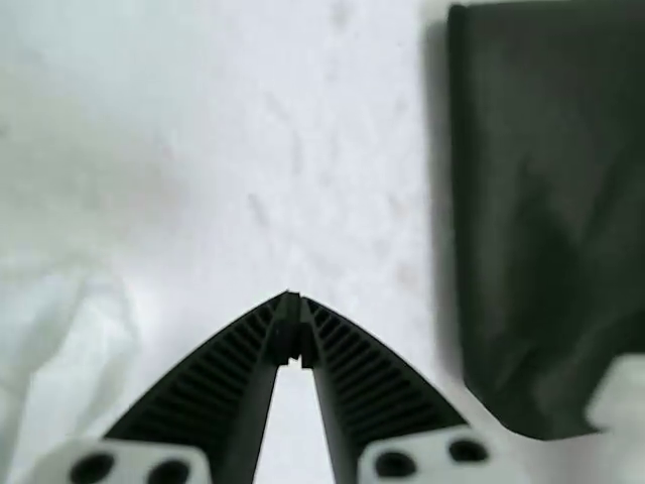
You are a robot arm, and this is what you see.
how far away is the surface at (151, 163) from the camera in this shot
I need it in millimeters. 176
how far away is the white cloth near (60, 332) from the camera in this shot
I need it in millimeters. 183
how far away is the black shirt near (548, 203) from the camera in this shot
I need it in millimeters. 174
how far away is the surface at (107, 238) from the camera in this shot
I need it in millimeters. 181
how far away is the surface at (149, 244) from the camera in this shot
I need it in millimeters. 182
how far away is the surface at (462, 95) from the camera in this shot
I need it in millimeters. 165
